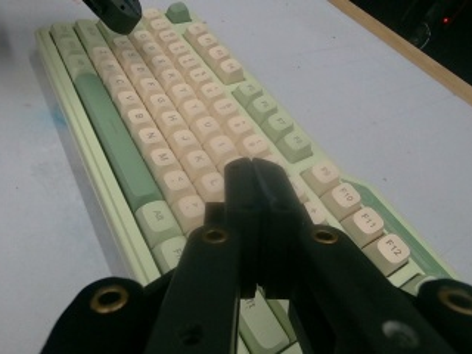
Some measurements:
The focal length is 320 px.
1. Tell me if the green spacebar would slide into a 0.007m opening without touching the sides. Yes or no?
No.
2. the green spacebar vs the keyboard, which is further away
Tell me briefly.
The keyboard is more distant.
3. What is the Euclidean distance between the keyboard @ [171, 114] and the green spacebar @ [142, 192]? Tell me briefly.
I get 0.065m.
